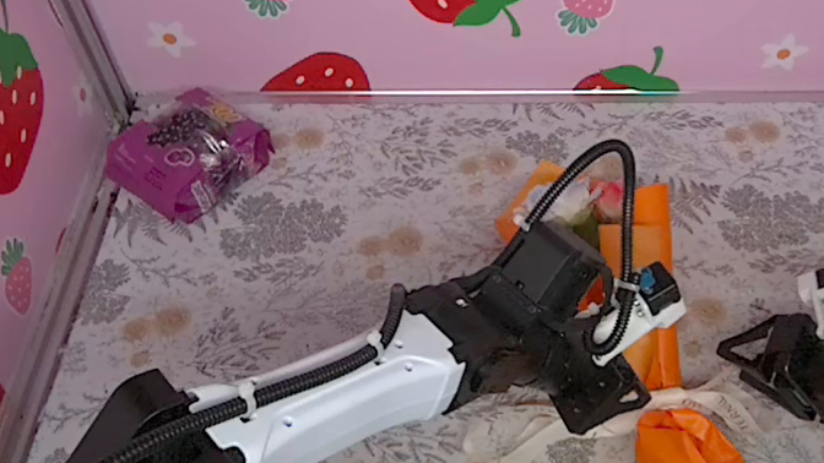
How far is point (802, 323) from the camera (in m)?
0.83
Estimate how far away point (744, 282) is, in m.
1.06
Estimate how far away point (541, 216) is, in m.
0.68
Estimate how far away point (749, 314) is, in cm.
102.7
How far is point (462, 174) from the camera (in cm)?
116.4
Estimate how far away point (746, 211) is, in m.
1.12
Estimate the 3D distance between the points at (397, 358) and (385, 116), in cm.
69.5
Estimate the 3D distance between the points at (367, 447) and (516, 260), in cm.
36.1
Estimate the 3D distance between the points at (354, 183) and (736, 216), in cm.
48.4
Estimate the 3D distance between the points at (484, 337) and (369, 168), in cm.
57.3
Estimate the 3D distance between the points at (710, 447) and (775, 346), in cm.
12.6
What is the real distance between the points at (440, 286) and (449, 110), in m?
0.60
